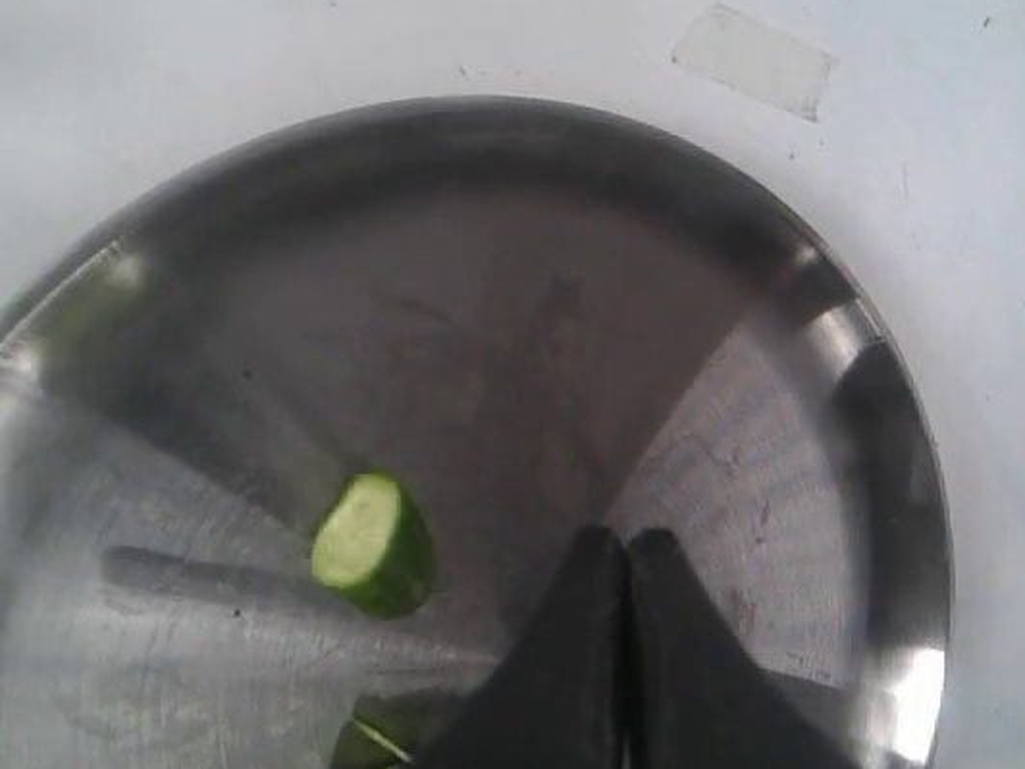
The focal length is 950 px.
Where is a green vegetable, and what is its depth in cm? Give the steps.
Position in the image: (374, 544)
Edge pixels: (328, 512), (432, 578)
Apparent size = √((432 − 328)² + (578 − 512)²) = 123 px
Real size ≈ 2.7 cm
Depth = focal length × real size / apparent size = 950 × 2.7 / 123 = 20.9 cm
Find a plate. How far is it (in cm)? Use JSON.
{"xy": [580, 293], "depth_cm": 22.8}
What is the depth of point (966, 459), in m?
0.294
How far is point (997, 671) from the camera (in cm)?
30.1
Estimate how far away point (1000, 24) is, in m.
0.299
